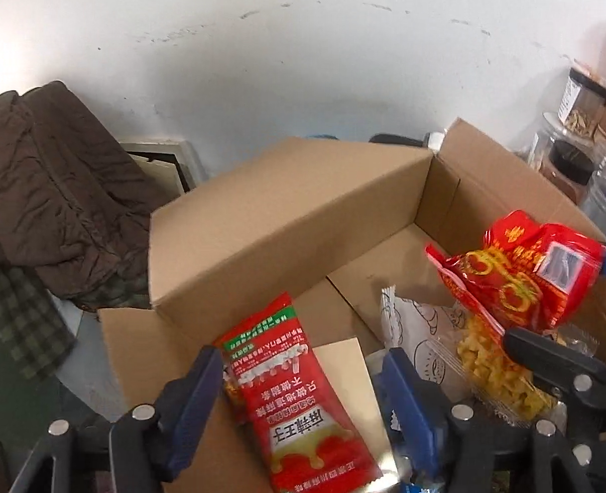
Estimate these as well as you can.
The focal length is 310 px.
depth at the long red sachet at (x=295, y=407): 15.7 centimeters.
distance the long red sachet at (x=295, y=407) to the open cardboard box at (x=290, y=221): 11.2 centimeters.
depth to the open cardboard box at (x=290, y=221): 19.1 centimeters.
